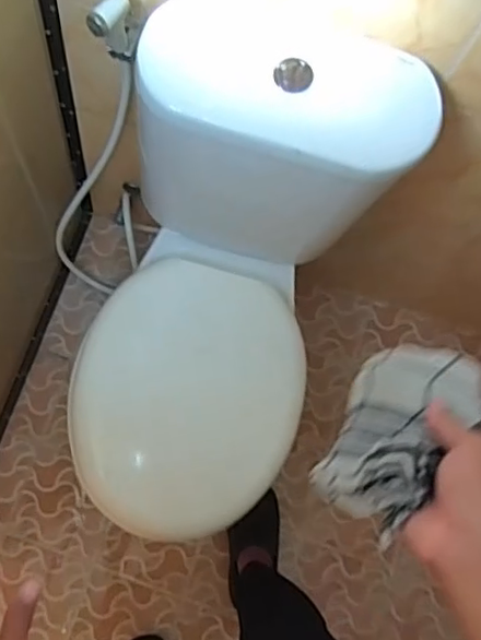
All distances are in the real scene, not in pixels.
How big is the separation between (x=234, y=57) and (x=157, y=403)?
1.621 ft

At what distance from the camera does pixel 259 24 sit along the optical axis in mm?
795

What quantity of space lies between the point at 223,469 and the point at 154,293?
29.0cm

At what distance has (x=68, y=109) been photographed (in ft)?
3.679

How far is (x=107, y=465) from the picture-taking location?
37.88 inches

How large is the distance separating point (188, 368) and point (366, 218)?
23.29 inches

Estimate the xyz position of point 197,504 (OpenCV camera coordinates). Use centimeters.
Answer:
(-6.7, 28.1, 97.3)

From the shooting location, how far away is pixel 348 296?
151.4 centimetres

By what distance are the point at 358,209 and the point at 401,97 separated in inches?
6.92

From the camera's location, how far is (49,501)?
132.6cm

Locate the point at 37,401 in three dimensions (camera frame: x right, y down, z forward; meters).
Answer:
(-0.448, 0.181, 1.384)

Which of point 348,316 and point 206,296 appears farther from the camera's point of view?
point 348,316

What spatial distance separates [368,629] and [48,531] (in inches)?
27.34

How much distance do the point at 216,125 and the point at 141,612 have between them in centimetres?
99.8

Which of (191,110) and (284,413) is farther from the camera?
(284,413)

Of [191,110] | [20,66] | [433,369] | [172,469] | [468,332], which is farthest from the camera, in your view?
[468,332]

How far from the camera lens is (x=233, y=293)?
3.332 feet

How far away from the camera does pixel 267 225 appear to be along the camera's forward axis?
1.052 meters

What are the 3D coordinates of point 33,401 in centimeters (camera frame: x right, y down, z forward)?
(-45.8, 18.1, 138.3)

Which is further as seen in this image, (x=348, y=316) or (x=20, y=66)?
(x=348, y=316)

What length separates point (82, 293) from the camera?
144.9cm

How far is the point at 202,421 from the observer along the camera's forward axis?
0.995 meters

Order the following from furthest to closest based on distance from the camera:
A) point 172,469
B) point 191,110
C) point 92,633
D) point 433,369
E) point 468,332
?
point 468,332 > point 92,633 > point 172,469 > point 191,110 > point 433,369
